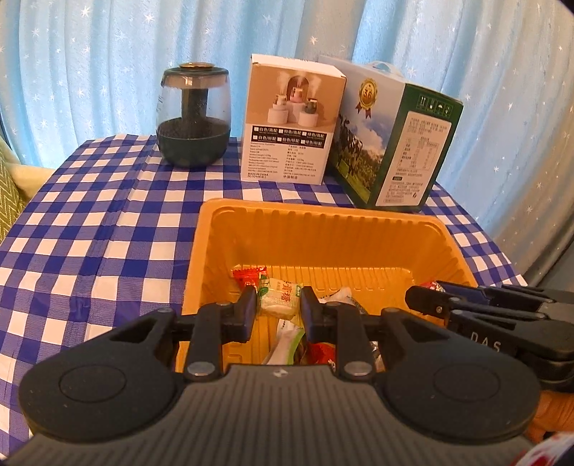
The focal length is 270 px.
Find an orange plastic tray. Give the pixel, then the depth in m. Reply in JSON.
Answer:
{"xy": [323, 210], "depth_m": 0.258}

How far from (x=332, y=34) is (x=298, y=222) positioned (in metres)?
0.44

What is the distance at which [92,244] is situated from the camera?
0.849 feet

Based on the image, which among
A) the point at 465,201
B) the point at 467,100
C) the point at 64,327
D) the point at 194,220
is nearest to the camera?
the point at 64,327

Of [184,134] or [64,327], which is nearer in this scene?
[64,327]

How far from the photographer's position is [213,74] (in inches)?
13.62

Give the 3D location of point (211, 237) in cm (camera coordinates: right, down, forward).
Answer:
(-5.7, 0.9, 22.1)

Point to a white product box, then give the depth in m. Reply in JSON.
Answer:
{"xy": [291, 122], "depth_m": 0.360}

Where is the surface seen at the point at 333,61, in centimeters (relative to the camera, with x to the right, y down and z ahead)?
(9.7, -29.7, 40.9)

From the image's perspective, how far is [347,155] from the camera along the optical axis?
1.339ft

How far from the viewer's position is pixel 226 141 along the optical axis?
1.383ft

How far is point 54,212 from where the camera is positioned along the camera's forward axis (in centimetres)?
28.3

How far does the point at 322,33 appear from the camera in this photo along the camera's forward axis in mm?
435

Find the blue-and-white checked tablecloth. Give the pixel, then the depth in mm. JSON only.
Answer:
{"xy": [90, 233], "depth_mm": 271}

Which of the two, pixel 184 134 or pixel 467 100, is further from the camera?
pixel 467 100

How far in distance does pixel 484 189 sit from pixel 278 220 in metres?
0.81

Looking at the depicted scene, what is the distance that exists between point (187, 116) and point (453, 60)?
2.279 feet

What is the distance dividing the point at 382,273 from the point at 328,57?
398 millimetres

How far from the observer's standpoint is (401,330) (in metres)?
0.08

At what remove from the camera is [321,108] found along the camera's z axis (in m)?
0.35

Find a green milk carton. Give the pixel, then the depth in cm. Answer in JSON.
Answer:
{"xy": [391, 143], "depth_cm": 31.3}

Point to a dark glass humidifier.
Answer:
[194, 118]

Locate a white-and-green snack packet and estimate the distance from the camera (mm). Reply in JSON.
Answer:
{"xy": [283, 291], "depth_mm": 153}
